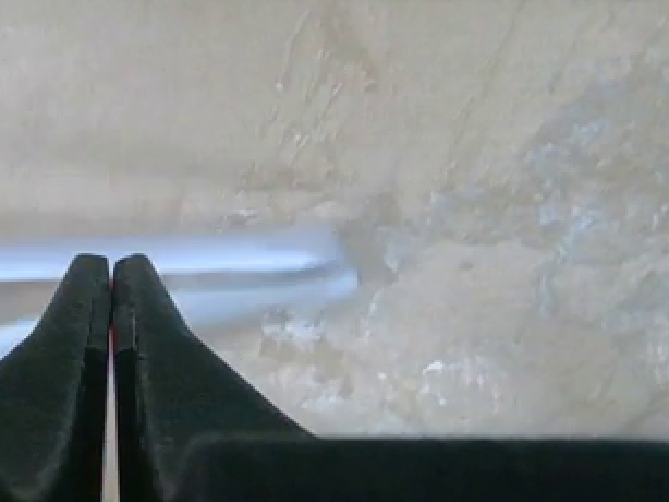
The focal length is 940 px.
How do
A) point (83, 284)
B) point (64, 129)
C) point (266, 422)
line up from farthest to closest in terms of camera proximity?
1. point (64, 129)
2. point (83, 284)
3. point (266, 422)

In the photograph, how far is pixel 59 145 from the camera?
349 millimetres

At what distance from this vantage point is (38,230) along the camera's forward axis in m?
0.355

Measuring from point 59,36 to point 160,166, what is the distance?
2.48 inches

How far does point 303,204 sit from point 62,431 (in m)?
0.280

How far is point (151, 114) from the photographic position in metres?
0.348

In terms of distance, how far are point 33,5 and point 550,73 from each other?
0.189 metres

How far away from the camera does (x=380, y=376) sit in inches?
14.61

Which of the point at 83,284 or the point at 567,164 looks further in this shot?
the point at 567,164

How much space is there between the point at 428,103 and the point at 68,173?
0.447ft

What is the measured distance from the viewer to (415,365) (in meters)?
0.370

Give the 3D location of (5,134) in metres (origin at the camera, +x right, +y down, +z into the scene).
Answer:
(-0.127, -0.045, 0.348)

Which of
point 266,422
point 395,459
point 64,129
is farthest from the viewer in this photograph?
point 64,129

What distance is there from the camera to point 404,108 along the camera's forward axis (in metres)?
0.351

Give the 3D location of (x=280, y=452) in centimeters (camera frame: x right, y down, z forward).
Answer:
(-0.2, 0.7, 3.6)

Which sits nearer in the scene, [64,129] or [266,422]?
[266,422]

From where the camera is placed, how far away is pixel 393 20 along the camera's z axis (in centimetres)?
34.5

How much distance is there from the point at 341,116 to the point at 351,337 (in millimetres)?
83

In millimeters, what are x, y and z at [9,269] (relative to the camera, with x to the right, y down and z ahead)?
(-125, 8, 348)

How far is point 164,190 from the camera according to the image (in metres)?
0.354

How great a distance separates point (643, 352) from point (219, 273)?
0.154m

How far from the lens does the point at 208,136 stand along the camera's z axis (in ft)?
1.150

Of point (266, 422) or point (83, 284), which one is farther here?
point (83, 284)
